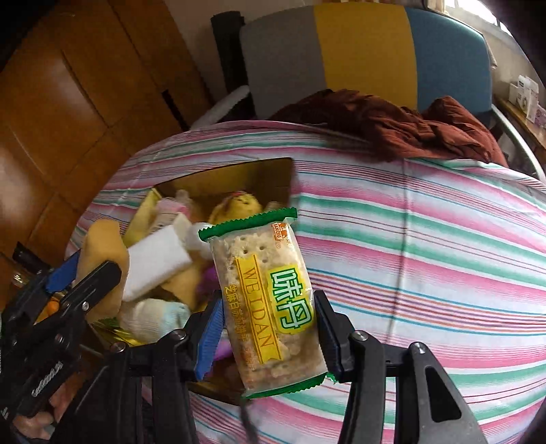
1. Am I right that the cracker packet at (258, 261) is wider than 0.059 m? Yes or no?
No
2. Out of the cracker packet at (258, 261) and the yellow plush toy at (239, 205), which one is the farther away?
The yellow plush toy is the farther one.
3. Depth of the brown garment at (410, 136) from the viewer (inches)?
The camera is 9.8 in from the brown garment at (410, 136).
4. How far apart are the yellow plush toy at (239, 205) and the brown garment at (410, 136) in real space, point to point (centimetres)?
I'd say 29.0 cm.
